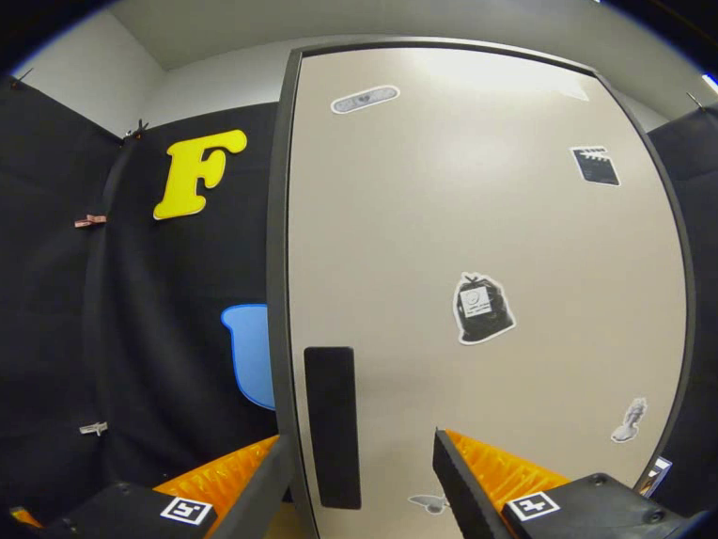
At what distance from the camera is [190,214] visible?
2.220ft

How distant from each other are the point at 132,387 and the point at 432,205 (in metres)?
0.801

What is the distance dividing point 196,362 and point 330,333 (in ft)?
1.909

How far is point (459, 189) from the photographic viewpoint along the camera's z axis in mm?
222

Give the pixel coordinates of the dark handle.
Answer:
(331, 426)

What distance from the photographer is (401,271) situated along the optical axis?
8.56 inches

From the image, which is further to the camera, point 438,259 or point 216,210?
point 216,210

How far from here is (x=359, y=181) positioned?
237mm

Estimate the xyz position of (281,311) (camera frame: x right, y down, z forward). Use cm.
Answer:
(-5.9, 3.6, 22.1)

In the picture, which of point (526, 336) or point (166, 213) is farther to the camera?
point (166, 213)

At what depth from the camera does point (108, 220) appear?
62.6 centimetres

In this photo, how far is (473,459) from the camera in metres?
0.095

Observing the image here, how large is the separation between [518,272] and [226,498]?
231 mm

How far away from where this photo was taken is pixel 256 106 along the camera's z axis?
29.88 inches

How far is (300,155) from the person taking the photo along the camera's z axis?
0.824 ft

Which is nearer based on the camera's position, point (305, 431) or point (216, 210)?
point (305, 431)

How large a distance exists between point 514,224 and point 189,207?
2.440 ft

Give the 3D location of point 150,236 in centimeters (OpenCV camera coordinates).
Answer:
(-54.8, -11.5, 66.0)
